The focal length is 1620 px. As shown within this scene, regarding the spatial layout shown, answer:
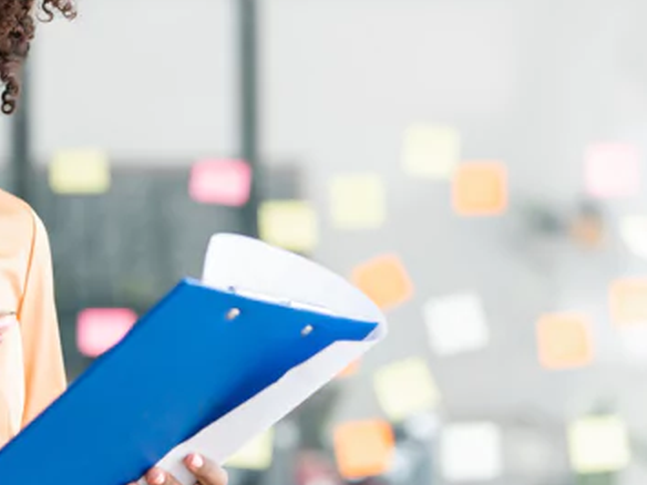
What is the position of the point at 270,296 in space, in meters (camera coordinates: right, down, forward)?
(-0.04, 0.04, 1.23)

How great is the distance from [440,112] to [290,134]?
0.40m

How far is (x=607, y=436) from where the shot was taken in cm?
432

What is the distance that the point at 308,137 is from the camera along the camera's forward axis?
4278mm

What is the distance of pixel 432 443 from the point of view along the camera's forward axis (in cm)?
426

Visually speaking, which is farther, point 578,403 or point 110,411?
point 578,403

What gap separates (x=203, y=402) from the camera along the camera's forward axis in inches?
48.1

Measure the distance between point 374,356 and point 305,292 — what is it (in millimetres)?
3028

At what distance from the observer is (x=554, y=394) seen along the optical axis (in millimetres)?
4309

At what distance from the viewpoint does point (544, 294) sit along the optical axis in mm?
4320

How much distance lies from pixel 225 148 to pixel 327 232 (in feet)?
1.14

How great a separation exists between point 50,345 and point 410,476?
275 cm

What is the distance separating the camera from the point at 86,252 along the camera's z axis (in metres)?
4.17

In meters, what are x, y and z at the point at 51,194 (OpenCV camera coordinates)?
(-0.70, -0.13, 4.17)

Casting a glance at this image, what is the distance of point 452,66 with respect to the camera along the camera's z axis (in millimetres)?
4327

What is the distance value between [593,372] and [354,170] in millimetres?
820

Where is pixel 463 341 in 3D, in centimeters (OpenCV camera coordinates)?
(36, 26, 429)

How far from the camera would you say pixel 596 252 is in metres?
4.34

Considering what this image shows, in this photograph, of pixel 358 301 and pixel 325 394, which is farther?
pixel 325 394

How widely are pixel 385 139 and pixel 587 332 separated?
733 mm

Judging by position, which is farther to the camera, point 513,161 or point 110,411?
point 513,161
